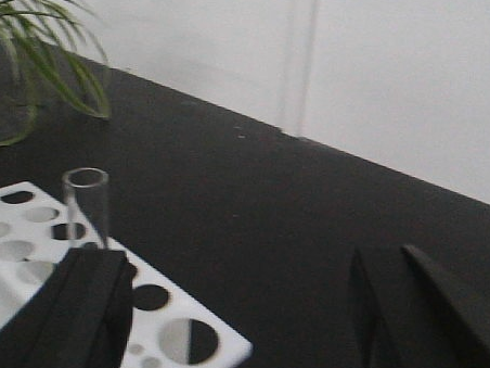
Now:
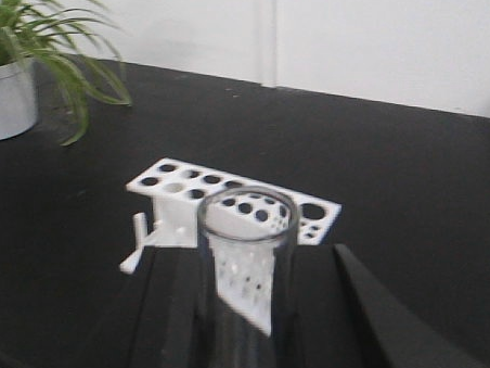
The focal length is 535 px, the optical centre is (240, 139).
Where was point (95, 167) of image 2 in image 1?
[0, 182]
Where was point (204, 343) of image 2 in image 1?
on the gripper
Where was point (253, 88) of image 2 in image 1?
[268, 132]
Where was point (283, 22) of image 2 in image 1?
[321, 54]
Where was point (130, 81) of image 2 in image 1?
[126, 96]
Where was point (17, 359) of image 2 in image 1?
out of view
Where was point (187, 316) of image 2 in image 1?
on the gripper
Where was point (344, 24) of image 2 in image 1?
[399, 68]
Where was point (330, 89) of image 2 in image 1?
[366, 154]
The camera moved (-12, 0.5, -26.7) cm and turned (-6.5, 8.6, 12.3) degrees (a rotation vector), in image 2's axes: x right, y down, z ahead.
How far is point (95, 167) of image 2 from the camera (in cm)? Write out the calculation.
In image 1: (0, 182)
Lens distortion: small
Without the rotation = (0, 182) rotated by (6.5, -8.6, -12.3) degrees = (-91, 185)
Disparity in x = -91 − 95 = -186 px
Pixels from centre = -91 − 240 = -331 px
Depth = (focal length × move right − pixels from centre × move ahead) / disparity = (535 × (-12) − (-331) × (-26.7)) / (-186) = (-6420 − 8837.7) / (-186) = -15257.7 / (-186) = 82.0 cm
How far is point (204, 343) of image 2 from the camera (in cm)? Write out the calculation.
In image 1: it moves with the camera, so can't triangulate
Estimated depth ≈ 9.2 cm
